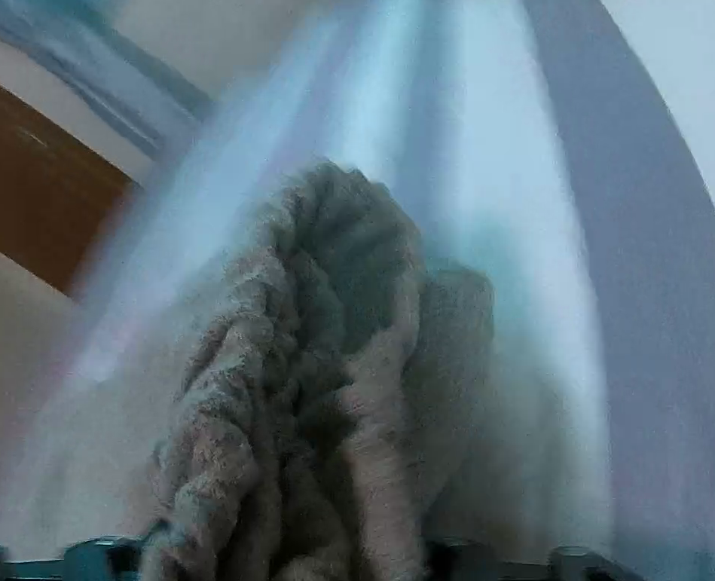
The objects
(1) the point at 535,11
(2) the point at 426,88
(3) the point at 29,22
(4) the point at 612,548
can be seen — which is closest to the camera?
(4) the point at 612,548

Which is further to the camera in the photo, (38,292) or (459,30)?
(38,292)

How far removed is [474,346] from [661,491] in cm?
6.7

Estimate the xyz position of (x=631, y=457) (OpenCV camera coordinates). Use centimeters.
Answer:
(7.6, 4.2, 13.5)

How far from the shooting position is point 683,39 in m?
0.210

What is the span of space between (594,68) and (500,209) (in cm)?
9.5

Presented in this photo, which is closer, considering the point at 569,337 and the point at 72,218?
the point at 569,337

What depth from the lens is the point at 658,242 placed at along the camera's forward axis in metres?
0.169

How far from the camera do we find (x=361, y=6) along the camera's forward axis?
2.349ft

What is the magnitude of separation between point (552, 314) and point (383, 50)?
391 mm

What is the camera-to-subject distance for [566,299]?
186mm

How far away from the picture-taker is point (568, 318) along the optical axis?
180 mm

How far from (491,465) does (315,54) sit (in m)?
0.686

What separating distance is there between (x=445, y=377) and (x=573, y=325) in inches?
2.23

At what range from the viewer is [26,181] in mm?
1803

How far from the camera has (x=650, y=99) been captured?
20.7cm

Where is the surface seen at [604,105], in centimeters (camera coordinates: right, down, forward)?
(11.2, -8.6, 22.7)

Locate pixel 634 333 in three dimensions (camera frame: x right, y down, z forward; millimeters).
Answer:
(86, 10, 158)

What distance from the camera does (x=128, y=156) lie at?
67.67 inches

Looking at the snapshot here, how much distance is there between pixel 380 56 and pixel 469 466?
0.425m

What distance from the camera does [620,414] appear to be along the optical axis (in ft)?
0.478

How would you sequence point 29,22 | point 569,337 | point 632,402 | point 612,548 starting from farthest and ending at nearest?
point 29,22 > point 569,337 > point 632,402 > point 612,548
